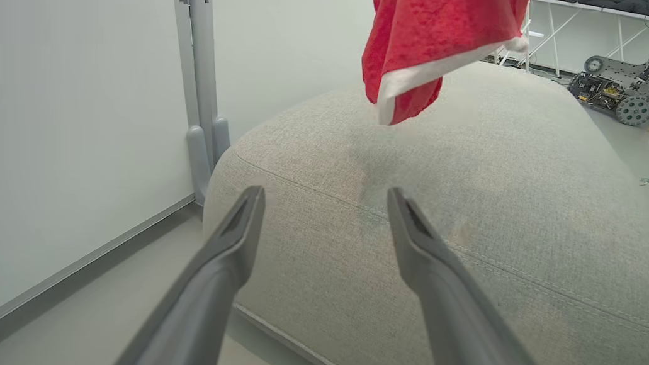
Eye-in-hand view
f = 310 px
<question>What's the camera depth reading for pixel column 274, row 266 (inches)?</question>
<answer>14.0 inches.</answer>
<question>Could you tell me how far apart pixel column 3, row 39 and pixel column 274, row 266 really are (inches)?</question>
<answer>16.0 inches.</answer>
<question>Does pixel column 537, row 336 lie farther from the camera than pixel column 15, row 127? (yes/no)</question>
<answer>No.</answer>
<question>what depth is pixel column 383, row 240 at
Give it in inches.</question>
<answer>11.7 inches.</answer>
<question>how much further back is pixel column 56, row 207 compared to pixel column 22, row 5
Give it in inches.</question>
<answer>4.5 inches.</answer>
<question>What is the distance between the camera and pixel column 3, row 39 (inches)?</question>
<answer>12.8 inches.</answer>
